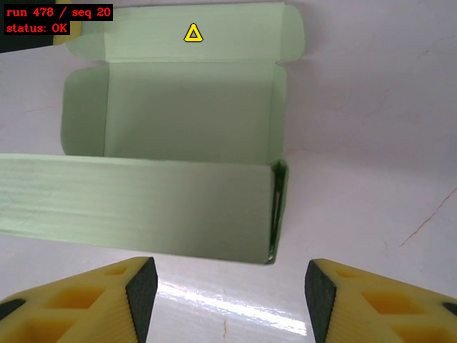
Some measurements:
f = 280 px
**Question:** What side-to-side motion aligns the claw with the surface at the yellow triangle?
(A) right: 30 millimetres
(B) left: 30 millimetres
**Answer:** (B)

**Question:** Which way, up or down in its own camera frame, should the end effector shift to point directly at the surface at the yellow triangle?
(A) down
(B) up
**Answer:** (B)

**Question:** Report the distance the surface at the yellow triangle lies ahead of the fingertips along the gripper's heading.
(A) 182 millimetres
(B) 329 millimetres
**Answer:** (A)

